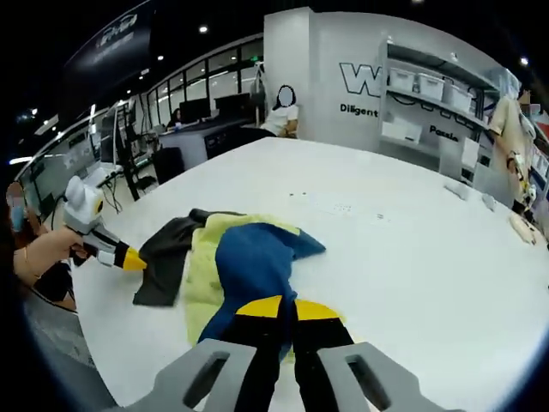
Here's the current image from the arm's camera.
the spot at pixel <386, 196>–the large white table seen at <412, 249> distance:
0.21 metres
the seated person seen at <281, 117>–the spot at pixel <388, 251> distance:
2.02 metres
the spot at pixel <262, 143>–the spot at pixel <380, 73> distance:
2.08 metres
the spot at pixel <165, 151>–the spot at pixel <317, 112> distance:
2.25 metres
the spot at pixel <165, 151> distance from viewpoint:
2.05 metres
measured depth of the spot at pixel <386, 196>:
0.46 metres
